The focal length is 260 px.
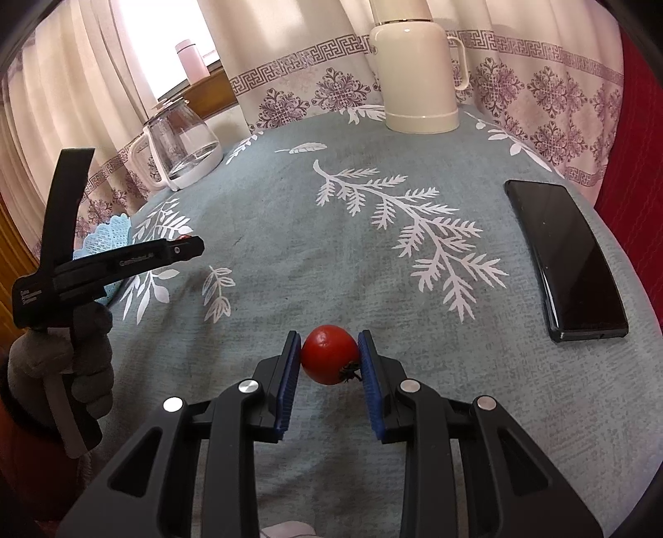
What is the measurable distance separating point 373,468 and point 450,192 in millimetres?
225

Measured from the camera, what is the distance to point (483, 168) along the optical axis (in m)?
0.224

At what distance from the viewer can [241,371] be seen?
5.86 inches

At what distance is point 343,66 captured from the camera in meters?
0.437

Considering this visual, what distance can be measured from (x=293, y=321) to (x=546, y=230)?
0.669 ft

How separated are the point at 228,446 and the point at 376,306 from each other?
0.400ft

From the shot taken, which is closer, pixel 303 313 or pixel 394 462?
pixel 394 462

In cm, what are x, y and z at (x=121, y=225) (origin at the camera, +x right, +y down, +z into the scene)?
(-35.8, -8.2, 32.7)

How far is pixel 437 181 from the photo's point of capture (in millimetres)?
228

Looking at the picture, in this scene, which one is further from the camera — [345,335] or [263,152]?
[263,152]

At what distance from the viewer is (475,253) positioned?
0.522 ft

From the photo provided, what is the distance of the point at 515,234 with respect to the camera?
6.25 inches

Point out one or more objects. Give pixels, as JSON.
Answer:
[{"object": "black phone", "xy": [566, 259]}]

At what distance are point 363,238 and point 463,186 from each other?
0.118m

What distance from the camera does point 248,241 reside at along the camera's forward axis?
247 mm

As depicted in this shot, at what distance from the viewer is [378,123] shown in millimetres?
388

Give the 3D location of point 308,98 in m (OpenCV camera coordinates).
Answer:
(-0.052, -0.429, 0.520)

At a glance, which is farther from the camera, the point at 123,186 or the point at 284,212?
the point at 123,186
